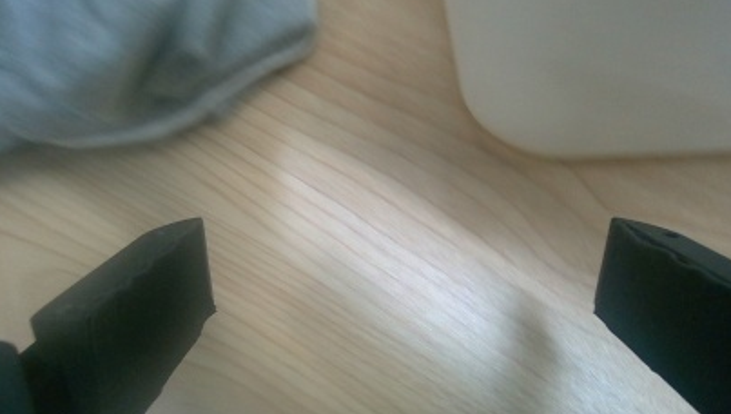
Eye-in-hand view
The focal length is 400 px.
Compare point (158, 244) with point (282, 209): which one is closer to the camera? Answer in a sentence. In the comparison between point (158, 244) and point (282, 209), the closer to the camera is point (158, 244).
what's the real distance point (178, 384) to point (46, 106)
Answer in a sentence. Measured in 3D, the distance from point (178, 384) to point (46, 106) is 0.09 metres.
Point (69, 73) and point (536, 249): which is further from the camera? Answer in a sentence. From the camera's viewpoint, the farther of point (69, 73) and point (536, 249) is point (536, 249).
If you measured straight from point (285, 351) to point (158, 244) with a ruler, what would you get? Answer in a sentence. The straight-line distance between point (285, 351) and point (158, 244) is 0.06 metres.
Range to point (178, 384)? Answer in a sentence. The camera is separated from point (178, 384) by 0.11 metres.
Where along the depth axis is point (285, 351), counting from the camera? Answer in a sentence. Measured from the camera, point (285, 351) is 0.12 metres away.
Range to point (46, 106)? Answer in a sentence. Looking through the camera, point (46, 106) is about 0.12 metres away.
